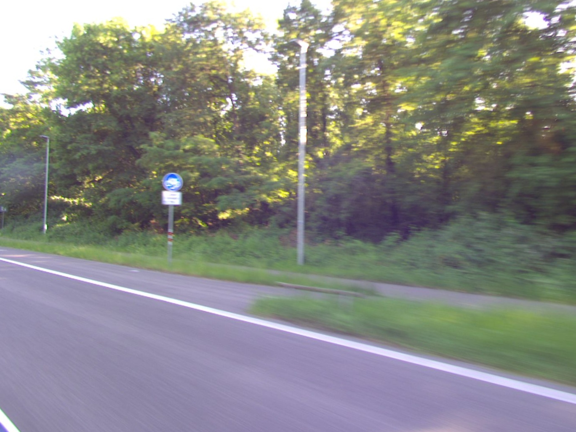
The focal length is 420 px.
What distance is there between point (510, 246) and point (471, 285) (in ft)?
5.39

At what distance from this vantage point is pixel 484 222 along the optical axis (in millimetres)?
14022

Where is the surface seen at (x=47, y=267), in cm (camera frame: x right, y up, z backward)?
(-841, -175, -1541)

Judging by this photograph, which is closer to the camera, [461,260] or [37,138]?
[461,260]

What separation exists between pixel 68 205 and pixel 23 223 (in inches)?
175

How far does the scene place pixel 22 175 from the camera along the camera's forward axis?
140ft

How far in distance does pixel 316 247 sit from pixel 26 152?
4316cm

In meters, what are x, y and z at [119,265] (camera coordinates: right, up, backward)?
(-6.28, -1.79, -16.28)

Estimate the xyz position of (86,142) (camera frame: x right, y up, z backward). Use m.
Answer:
(-12.78, 4.53, -27.60)

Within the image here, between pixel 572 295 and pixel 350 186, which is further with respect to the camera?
pixel 350 186

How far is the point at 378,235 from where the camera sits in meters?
18.5

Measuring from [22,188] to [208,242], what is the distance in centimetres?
3172

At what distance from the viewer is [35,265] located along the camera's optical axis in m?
15.8

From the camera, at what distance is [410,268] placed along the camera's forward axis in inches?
530

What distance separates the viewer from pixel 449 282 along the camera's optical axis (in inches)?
443

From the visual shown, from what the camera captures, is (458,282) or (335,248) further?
(335,248)

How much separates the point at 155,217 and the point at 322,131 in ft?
46.2

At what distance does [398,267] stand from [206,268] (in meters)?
6.16

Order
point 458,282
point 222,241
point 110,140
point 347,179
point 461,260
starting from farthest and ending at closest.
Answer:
point 110,140, point 222,241, point 347,179, point 461,260, point 458,282

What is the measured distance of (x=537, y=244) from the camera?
11001 millimetres

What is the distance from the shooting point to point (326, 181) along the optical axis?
20.0 m

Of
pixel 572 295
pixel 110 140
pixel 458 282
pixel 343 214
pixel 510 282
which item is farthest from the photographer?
pixel 110 140

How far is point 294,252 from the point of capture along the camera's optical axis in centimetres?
1694
